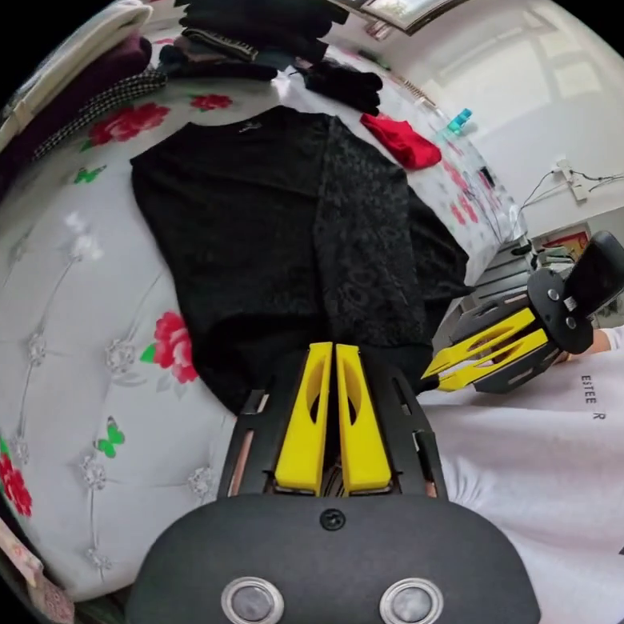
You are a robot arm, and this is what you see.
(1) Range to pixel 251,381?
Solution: 0.20 m
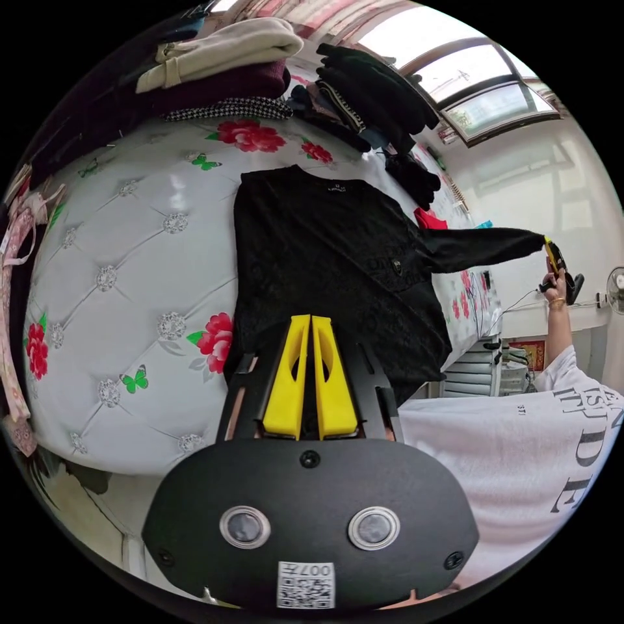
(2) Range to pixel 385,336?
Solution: 0.30 m
